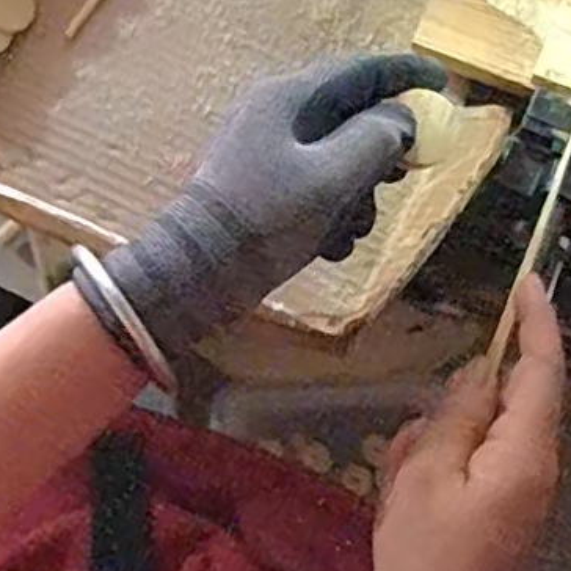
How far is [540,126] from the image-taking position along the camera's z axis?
1.621 ft

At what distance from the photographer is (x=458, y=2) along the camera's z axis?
1.682 ft

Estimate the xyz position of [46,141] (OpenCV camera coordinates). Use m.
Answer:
(-0.140, -0.085, 0.533)

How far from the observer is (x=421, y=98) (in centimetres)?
39.4

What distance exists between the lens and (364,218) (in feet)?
1.298

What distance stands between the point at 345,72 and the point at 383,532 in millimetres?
191

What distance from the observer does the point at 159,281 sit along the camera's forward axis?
0.343 m

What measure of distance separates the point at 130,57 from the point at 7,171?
100mm

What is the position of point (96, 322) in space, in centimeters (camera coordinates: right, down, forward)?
(-7.0, 1.3, 34.5)

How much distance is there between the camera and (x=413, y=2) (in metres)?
0.538

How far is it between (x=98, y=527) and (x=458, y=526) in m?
0.234

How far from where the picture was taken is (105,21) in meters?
0.549

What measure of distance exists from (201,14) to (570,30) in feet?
0.735

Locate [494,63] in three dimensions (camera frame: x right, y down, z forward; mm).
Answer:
(122, -129, 504)

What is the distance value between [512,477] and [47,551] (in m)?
0.282

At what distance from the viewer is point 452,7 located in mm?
512

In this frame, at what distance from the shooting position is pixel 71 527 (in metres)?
0.529

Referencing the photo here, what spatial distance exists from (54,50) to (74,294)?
24.8cm
